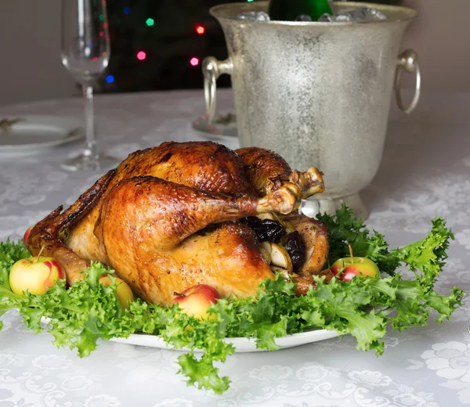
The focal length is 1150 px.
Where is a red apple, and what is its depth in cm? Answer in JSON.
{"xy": [35, 275], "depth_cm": 107.8}
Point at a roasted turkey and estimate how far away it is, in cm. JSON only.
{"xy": [185, 219], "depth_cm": 104.4}
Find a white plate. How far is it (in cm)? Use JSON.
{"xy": [236, 342], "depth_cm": 98.2}
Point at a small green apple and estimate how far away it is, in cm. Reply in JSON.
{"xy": [355, 268], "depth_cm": 109.6}
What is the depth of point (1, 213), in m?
1.45
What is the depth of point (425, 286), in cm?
104.9
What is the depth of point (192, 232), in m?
1.05
